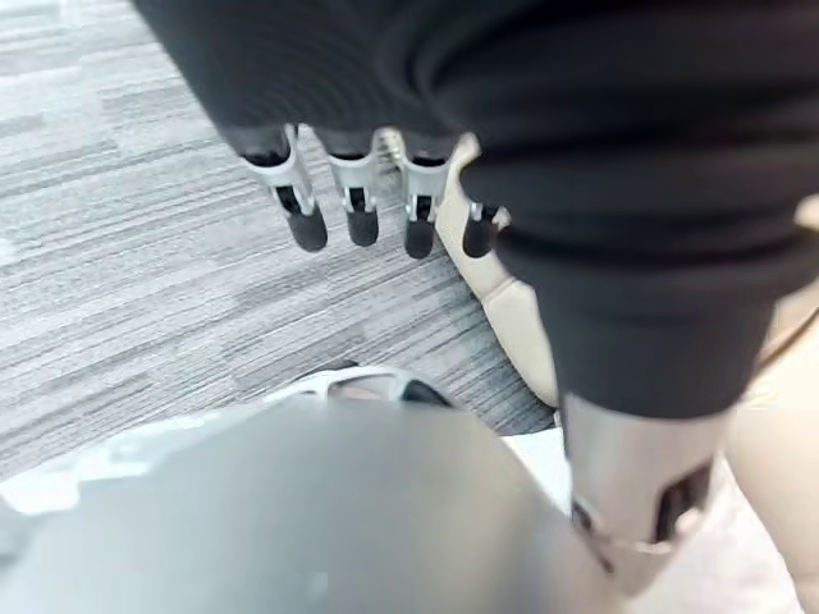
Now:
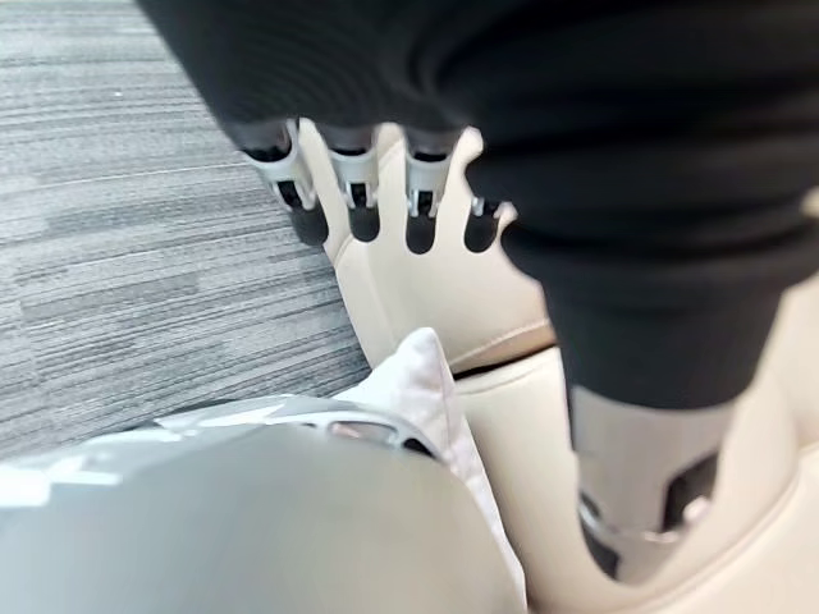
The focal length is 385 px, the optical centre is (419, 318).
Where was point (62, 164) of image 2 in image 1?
[232, 243]
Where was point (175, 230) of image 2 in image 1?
[336, 287]
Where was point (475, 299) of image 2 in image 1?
hidden
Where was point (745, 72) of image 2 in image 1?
on the gripper
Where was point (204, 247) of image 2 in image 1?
[361, 298]
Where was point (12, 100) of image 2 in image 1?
[173, 189]
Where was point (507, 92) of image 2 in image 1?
on the gripper
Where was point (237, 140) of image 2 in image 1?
on the gripper
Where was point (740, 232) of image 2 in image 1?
on the gripper
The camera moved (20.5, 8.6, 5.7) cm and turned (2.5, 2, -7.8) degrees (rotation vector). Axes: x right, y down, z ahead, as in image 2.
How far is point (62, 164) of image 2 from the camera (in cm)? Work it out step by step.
Match in image 1: (232, 243)
Lens distortion: small
Corrected for the turn = (232, 243) rotated by (-2.5, -2, 7.8) degrees = (228, 233)
Shift in x = 228 − 62 = 166 px
Pixels from centre = 228 − 419 = -191 px
Depth = (focal length × move right − pixels from centre × move ahead) / shift = (385 × 20.5 − (-191) × 5.7) / 166 = (7892.5 − (-1088.7)) / 166 = 8981.2 / 166 = 54.1 cm
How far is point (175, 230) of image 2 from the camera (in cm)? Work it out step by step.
Match in image 1: (336, 287)
Lens distortion: small
Corrected for the turn = (336, 287) rotated by (-2.5, -2, 7.8) degrees = (326, 292)
Shift in x = 326 − 175 = 151 px
Pixels from centre = 326 − 419 = -93 px
Depth = (focal length × move right − pixels from centre × move ahead) / shift = (385 × 20.5 − (-93) × 5.7) / 151 = (7892.5 − (-530.1)) / 151 = 8422.6 / 151 = 55.8 cm
